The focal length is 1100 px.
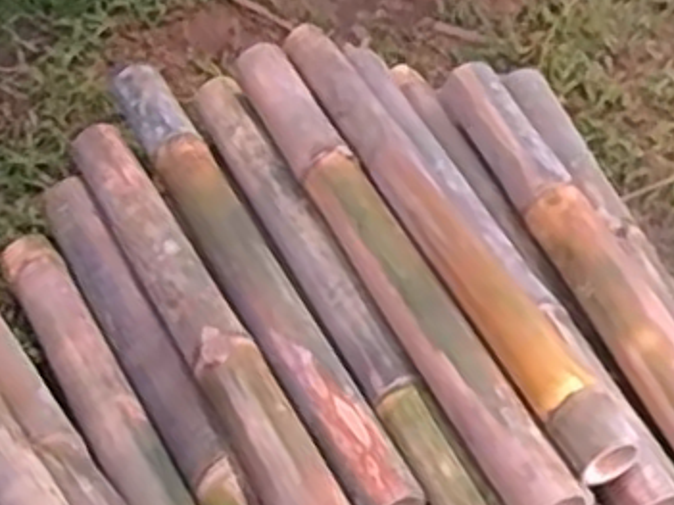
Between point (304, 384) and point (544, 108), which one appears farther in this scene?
point (544, 108)

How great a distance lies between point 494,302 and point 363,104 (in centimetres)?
28.3

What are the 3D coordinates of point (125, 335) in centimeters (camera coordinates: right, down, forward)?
(-20.7, 8.1, 106.2)

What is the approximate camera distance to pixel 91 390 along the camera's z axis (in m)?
1.02

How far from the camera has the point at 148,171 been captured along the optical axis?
1.20 metres

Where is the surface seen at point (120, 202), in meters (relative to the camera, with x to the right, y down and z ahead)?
(-0.225, -0.052, 1.124)

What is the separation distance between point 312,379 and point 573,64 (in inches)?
27.34

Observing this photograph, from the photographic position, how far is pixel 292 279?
1052 mm

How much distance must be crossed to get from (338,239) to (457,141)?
0.643ft

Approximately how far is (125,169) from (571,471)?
1.853 feet

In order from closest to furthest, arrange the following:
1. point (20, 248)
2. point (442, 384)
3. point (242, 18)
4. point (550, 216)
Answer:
point (442, 384) < point (550, 216) < point (20, 248) < point (242, 18)

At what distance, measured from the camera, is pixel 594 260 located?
99.2cm

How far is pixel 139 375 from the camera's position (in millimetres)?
1034

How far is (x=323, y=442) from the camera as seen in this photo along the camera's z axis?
0.92 meters

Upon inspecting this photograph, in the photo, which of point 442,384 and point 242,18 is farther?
point 242,18

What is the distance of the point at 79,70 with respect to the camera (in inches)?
56.62

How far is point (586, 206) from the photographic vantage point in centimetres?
104.1

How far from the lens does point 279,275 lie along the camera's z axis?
105.0 centimetres

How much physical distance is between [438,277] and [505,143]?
0.21 meters

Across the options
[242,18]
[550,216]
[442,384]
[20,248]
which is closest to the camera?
[442,384]

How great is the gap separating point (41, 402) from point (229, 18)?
71.8 centimetres

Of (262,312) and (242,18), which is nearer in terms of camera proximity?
(262,312)

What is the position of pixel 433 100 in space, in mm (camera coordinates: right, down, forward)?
(105, -168, 1223)
